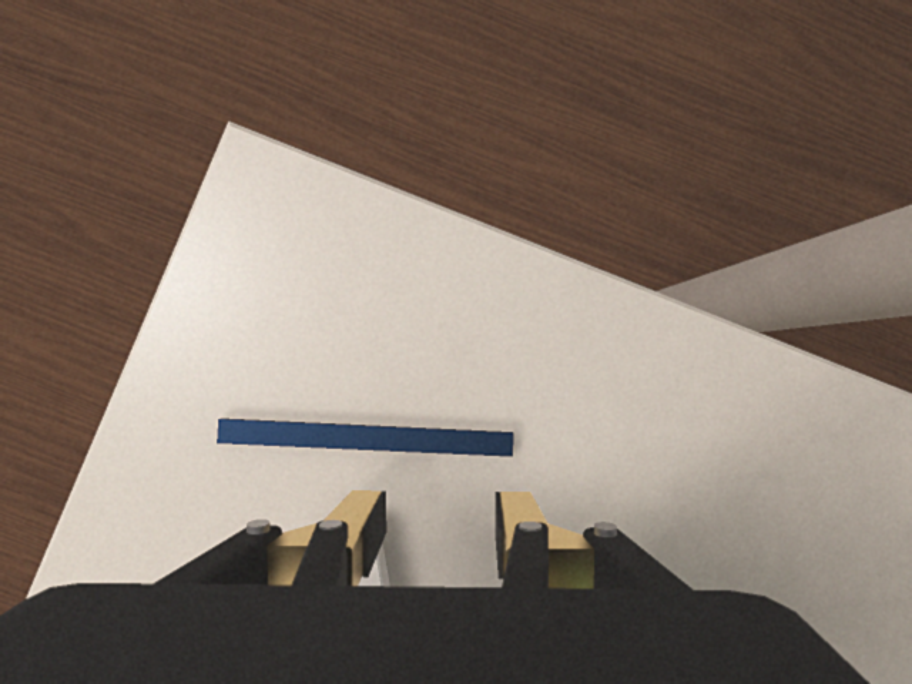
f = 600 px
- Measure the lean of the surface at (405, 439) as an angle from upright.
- Approx. 90°
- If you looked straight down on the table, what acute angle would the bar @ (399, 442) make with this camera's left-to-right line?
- Approx. 3°
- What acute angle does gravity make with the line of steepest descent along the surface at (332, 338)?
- Approx. 90°
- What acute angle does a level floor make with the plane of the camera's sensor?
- Approx. 4°
